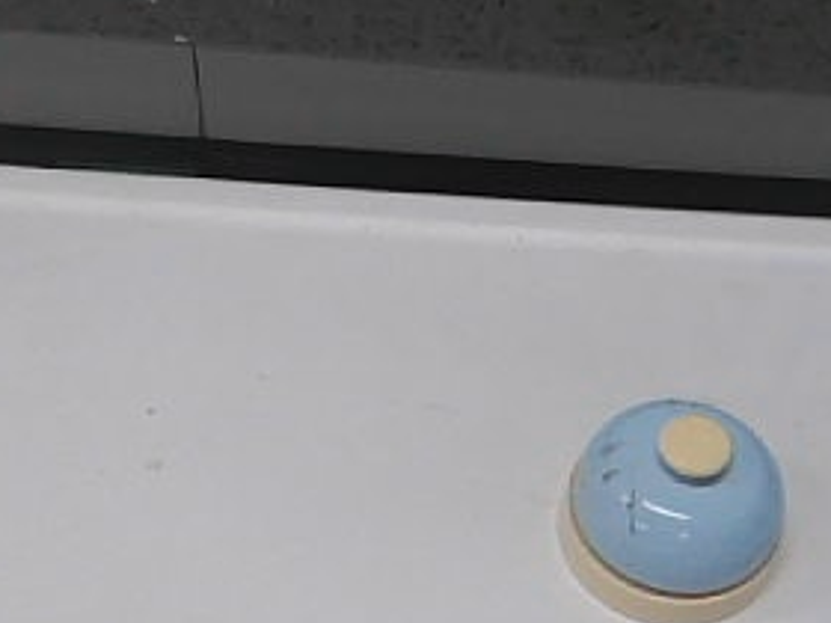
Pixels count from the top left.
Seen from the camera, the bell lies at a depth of 38.3 centimeters.
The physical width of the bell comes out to 5.9 centimeters.
